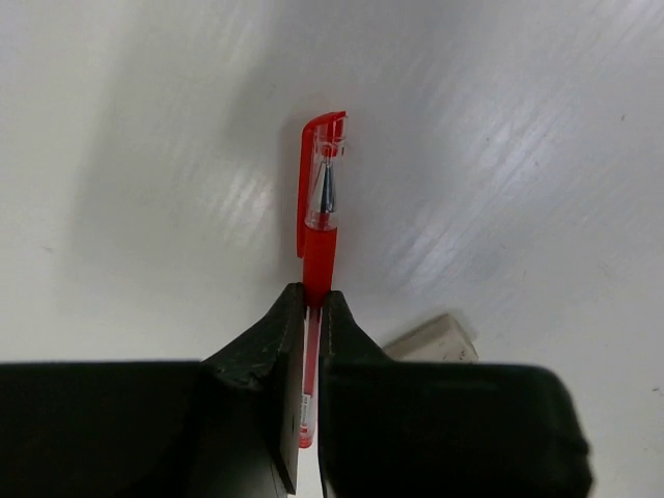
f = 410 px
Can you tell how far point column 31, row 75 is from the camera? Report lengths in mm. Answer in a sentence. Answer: The depth of point column 31, row 75 is 123mm.
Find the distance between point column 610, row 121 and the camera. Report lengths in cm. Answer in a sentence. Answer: Measured from the camera, point column 610, row 121 is 12.9cm away.
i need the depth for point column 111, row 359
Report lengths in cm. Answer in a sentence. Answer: From the lens, point column 111, row 359 is about 17.9cm away.
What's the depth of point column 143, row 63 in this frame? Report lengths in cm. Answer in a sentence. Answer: The depth of point column 143, row 63 is 12.1cm.
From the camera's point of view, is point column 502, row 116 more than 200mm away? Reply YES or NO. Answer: NO
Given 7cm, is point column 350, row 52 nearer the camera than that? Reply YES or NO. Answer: NO
